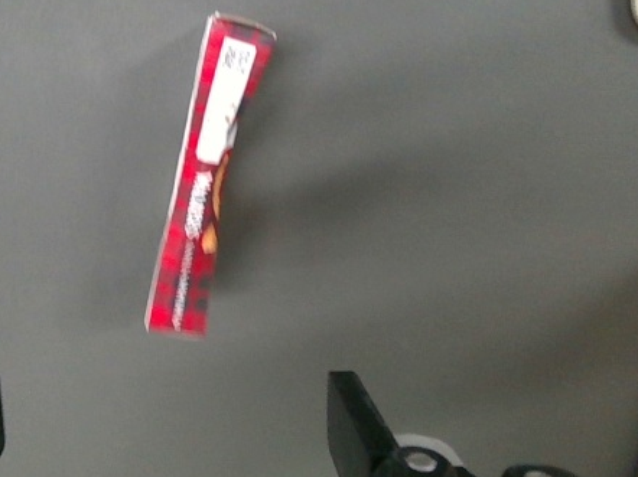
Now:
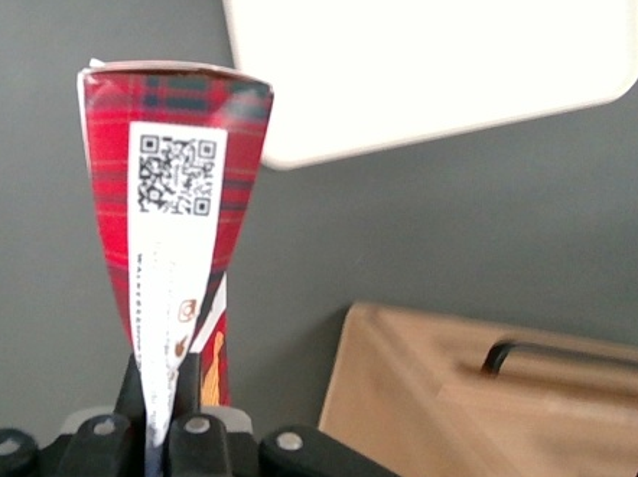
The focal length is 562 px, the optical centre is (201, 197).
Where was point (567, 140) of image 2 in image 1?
out of view
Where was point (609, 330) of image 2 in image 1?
out of view
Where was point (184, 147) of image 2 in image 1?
moved
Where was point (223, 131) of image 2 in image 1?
moved
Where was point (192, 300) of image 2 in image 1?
moved
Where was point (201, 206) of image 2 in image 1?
moved
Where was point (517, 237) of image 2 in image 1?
out of view
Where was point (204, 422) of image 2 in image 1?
on the gripper
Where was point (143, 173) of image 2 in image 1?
moved
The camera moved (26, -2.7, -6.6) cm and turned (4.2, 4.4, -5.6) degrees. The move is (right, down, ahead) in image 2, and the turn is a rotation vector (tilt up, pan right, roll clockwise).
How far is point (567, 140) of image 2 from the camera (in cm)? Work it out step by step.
In image 1: out of view, so can't triangulate
Depth by eye ≈ 54.5 cm
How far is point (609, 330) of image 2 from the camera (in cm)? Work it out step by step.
In image 1: out of view, so can't triangulate
Depth by eye ≈ 59.6 cm
